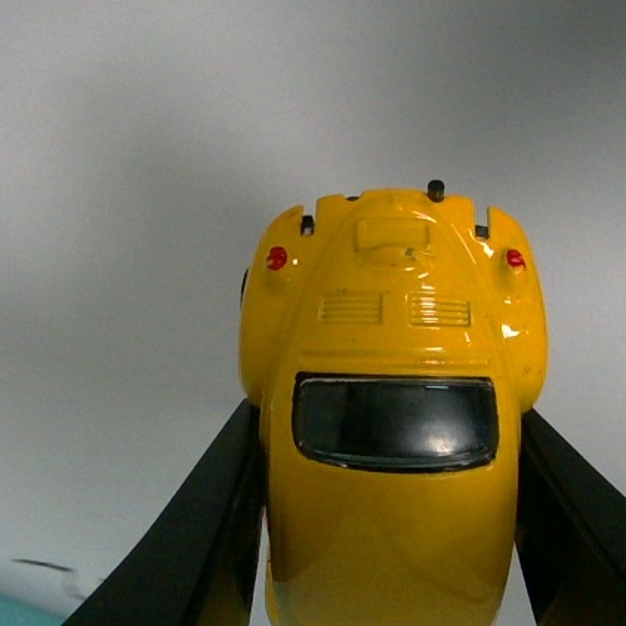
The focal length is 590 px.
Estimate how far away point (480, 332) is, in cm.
7.9
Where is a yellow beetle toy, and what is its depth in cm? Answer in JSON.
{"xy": [394, 404], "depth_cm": 7.5}
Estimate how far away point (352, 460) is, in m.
0.07
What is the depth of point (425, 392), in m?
0.07
